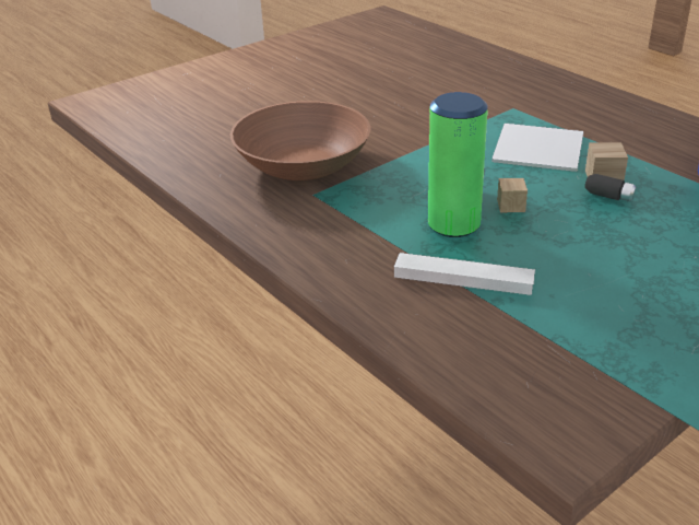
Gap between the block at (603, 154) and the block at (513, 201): 8.3 cm
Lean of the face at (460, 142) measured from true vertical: 0 degrees
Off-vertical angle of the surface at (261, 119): 29 degrees
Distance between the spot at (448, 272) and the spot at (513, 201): 14.3 cm
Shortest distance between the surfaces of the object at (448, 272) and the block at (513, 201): 11.1 cm
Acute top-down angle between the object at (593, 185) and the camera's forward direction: 56 degrees
